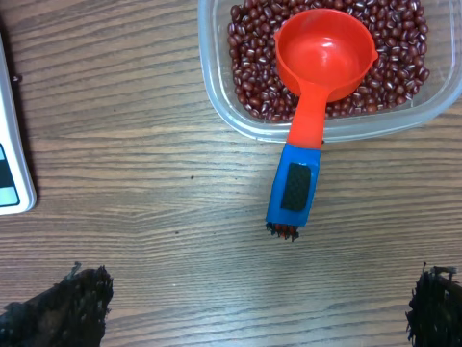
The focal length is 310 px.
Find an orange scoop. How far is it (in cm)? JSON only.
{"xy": [326, 52], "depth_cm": 22.5}
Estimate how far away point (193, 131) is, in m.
0.266
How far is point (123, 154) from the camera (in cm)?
27.2
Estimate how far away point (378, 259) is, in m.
0.267
